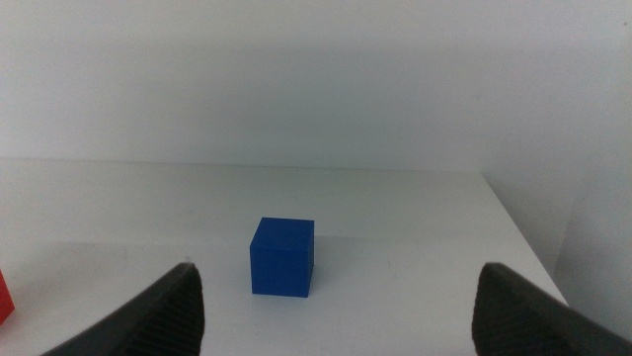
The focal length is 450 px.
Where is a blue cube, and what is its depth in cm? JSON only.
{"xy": [281, 258], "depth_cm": 37.7}
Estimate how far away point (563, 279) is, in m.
0.683
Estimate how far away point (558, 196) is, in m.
0.668
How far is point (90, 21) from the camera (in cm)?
58.8
